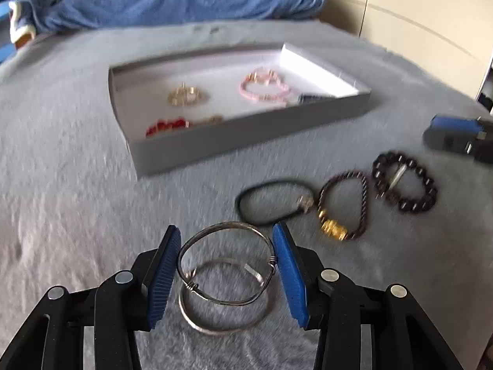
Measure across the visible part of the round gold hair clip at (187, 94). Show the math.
True span ≈ 4.5 cm
Opposite edges: (168, 94), (205, 94)
Apparent span = 205 - 168 = 37 px
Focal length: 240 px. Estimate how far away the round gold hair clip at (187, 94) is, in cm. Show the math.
Distance = focal length · true span / apparent span = 240 · 4.5 / 37 = 29.2 cm
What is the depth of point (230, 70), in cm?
34.7
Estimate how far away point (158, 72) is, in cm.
30.6
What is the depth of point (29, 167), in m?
0.179
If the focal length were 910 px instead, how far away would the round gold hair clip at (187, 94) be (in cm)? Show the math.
Distance = focal length · true span / apparent span = 910 · 4.5 / 37 = 110.7 cm
